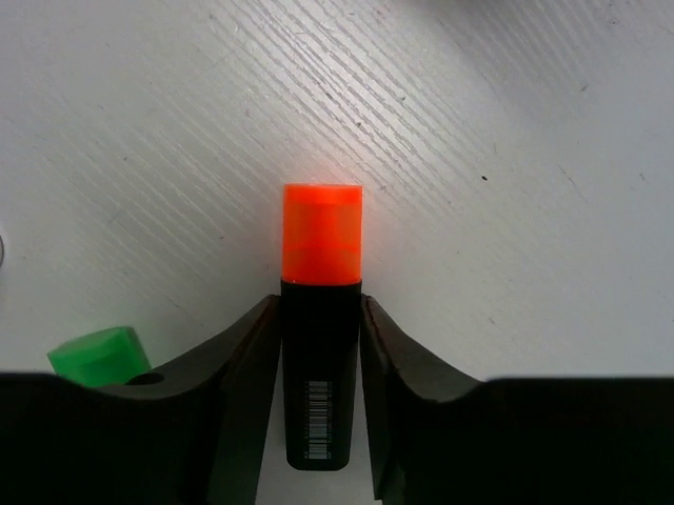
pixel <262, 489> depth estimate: 16.5 centimetres
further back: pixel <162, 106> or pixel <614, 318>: pixel <614, 318>
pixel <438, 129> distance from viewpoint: 14.3 centimetres
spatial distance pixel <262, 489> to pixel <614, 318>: 15.7 centimetres
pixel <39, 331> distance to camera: 14.6 centimetres
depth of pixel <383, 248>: 15.0 centimetres
